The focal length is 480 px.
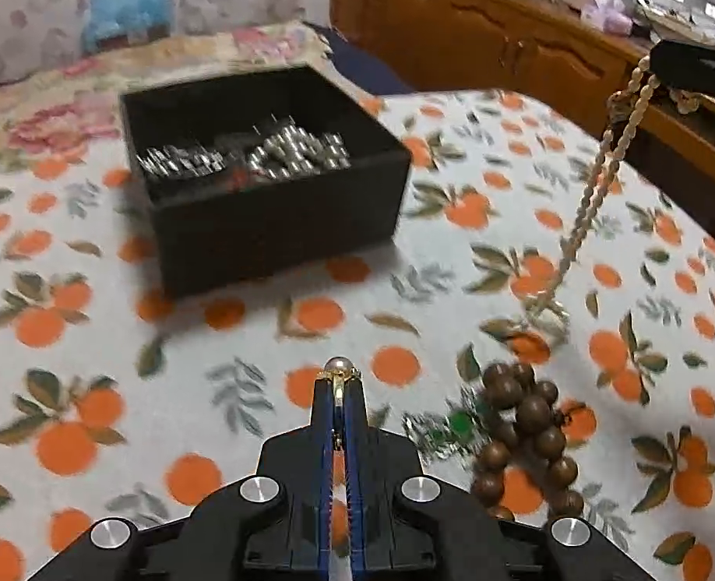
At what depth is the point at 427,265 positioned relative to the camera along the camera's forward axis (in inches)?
10.05

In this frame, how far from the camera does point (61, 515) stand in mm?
137

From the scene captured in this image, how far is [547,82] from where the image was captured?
4.176 feet

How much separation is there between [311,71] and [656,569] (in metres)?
0.336

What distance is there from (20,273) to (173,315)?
9.6cm

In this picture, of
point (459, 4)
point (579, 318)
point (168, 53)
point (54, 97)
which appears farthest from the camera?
point (459, 4)

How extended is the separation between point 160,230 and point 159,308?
4.6cm

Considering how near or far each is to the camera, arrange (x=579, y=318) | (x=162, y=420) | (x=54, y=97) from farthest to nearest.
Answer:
(x=54, y=97) > (x=579, y=318) > (x=162, y=420)

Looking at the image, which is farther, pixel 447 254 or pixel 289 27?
pixel 289 27

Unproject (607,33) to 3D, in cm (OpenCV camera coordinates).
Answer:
(73.3, -73.4, 110.9)

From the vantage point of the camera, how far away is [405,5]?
1656 mm

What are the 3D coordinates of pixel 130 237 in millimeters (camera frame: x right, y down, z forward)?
(-123, -28, 239)

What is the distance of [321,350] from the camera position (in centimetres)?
20.9

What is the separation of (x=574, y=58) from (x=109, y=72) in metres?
1.295

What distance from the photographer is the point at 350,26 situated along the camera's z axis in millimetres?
2008

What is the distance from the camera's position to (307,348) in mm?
208

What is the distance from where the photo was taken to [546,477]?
17.5 centimetres

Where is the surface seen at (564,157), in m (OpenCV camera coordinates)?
(0.178, -0.112, 0.373)

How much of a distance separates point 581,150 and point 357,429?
1.272 ft

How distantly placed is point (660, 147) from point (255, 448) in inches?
53.08

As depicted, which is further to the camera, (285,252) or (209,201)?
(285,252)

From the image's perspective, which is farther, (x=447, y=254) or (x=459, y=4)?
(x=459, y=4)

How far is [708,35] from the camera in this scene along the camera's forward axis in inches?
42.41
